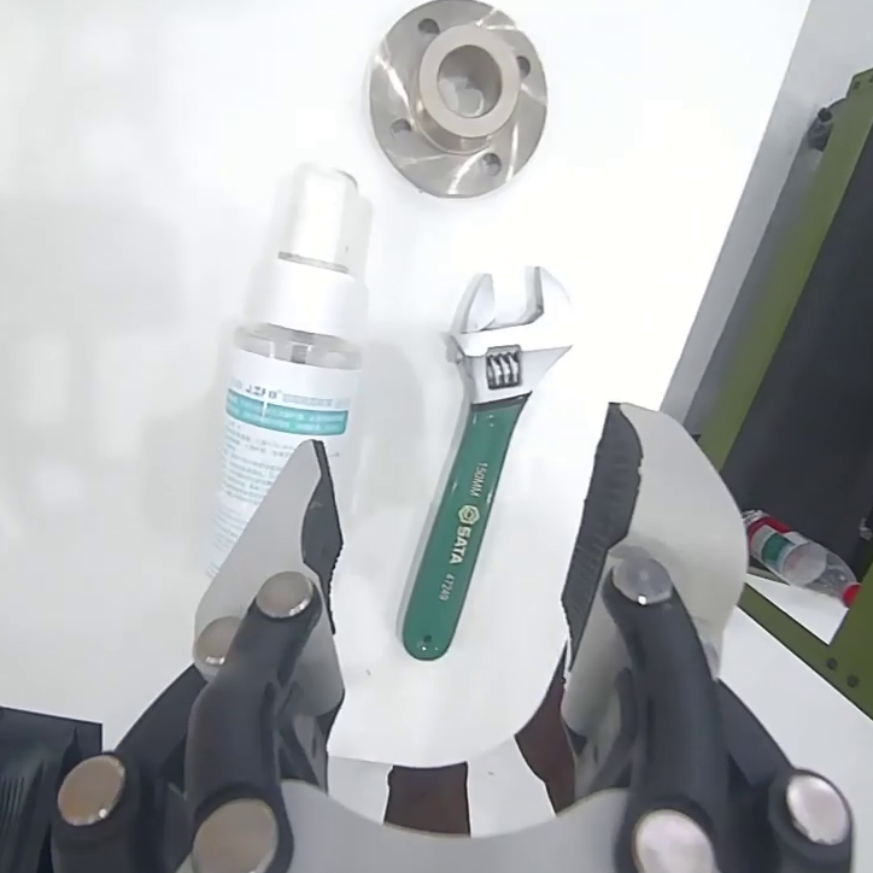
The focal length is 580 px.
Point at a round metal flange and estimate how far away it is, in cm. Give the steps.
Pixel: (460, 93)
Edge pixels: (369, 97), (546, 97)
Apparent span = 546 − 369 = 177 px
Real span ≈ 5.7 cm
Depth = focal length × real span ÷ apparent span = 580 × 5.7 ÷ 177 = 18.7 cm
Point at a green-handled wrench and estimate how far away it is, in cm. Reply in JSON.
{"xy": [503, 363], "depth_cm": 20.4}
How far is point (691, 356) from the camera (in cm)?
86.4
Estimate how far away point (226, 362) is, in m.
0.199
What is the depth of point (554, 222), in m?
0.201
